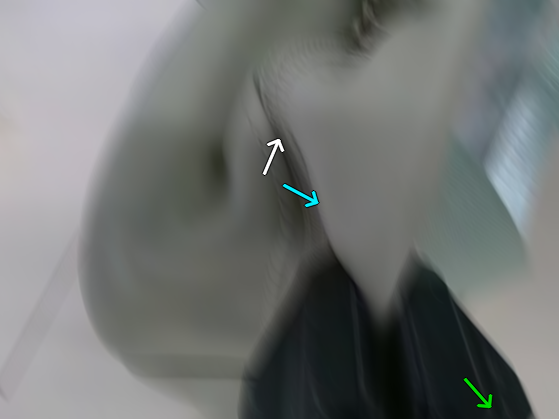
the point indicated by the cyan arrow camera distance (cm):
8.9
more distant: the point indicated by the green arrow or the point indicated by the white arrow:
point indicated by the white arrow
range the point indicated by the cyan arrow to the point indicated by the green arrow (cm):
4.3
